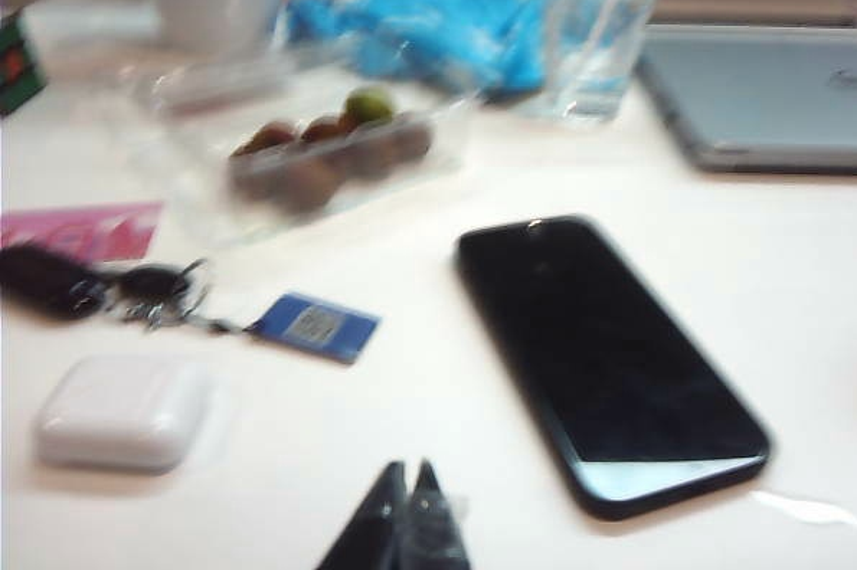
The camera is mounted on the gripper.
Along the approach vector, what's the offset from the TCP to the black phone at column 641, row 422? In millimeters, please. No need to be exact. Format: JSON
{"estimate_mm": 119}

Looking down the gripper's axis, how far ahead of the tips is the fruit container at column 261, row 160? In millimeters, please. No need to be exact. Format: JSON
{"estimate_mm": 226}

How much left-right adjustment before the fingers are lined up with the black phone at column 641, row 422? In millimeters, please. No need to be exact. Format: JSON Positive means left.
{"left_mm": -72}

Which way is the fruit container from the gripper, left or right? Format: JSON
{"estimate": "left"}

